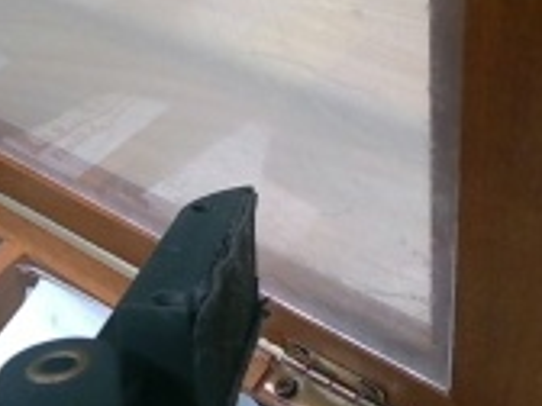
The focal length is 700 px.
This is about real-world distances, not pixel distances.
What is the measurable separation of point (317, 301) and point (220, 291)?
1.83 inches

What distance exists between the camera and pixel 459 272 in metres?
0.082

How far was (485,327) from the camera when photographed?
85 millimetres

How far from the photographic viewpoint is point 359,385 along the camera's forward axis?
137 mm

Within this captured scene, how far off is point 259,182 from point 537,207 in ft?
0.143

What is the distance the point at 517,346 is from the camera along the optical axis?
3.30 inches

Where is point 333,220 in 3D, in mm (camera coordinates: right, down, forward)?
(9, 2, 95)

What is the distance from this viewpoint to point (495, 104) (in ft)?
0.202

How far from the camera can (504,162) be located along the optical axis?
0.066m

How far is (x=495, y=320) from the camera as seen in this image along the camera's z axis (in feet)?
0.274

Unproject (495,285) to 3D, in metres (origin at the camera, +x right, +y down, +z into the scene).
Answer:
(0.026, 0.010, 0.079)

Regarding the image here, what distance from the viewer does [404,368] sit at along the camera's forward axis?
11.6 centimetres

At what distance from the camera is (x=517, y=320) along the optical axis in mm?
81

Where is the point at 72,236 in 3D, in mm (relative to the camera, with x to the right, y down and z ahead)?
(-48, 8, 179)

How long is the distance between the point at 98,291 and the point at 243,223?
7.9 centimetres
